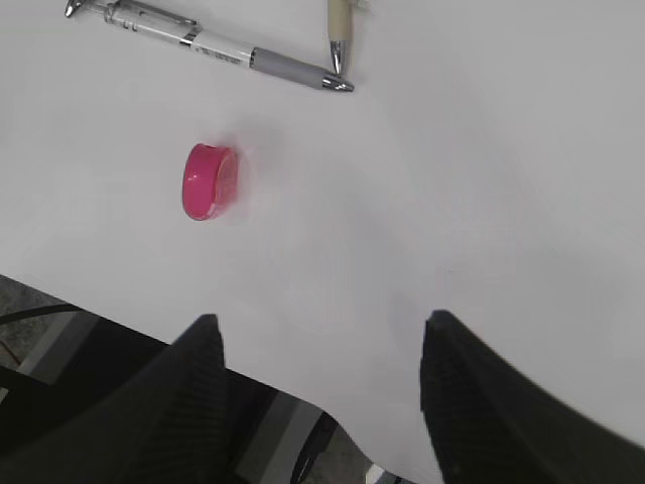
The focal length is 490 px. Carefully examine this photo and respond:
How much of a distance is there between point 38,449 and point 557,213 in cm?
26.4

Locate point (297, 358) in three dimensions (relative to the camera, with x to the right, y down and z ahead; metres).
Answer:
(-0.017, 0.087, 0.318)

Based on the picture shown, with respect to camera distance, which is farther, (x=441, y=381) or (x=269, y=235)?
(x=269, y=235)

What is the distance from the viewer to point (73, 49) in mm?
286

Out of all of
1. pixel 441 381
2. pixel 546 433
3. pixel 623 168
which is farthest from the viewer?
pixel 623 168

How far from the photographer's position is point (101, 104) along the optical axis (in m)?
0.292

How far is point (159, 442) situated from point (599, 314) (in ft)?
0.894

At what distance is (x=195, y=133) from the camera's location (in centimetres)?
28.9

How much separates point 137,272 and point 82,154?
0.080m

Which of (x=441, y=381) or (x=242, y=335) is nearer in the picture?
(x=441, y=381)

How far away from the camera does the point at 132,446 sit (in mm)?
68

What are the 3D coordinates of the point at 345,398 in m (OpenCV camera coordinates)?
(0.013, 0.114, 0.320)

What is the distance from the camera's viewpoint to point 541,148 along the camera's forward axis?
0.263 m

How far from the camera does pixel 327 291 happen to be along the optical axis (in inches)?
11.92

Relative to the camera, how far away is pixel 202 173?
259mm

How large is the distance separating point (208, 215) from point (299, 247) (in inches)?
2.39

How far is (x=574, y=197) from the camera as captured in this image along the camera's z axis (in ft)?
0.875

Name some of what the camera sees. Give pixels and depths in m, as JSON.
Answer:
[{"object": "pink sharpener", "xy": [209, 182], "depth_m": 0.259}, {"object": "grey pen", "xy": [217, 45], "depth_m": 0.265}]
